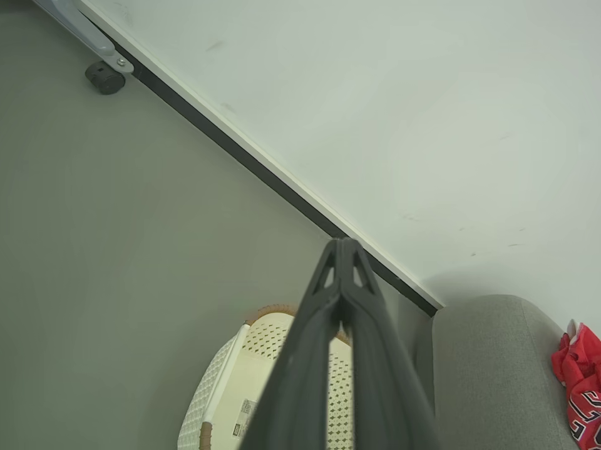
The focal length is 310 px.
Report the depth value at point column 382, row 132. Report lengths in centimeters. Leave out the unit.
60.4
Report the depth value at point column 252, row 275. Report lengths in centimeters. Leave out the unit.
61.2
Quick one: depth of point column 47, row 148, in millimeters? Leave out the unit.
506
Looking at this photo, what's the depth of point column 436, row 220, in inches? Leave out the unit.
27.0
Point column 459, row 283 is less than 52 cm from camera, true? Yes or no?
No.
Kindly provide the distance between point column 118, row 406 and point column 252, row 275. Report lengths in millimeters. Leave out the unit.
289
